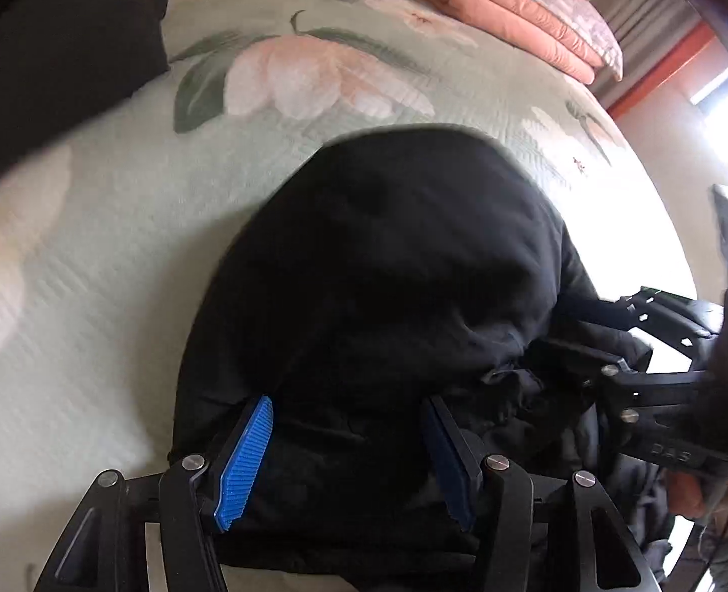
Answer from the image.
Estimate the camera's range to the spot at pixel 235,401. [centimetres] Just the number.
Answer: 9.9
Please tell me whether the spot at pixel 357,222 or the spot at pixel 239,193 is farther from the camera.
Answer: spot at pixel 239,193
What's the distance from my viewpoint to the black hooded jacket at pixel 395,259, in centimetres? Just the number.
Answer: 10.8
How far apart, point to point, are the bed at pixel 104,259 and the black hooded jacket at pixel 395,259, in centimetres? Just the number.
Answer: 14.0
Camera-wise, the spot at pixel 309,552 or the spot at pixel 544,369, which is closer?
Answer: spot at pixel 309,552
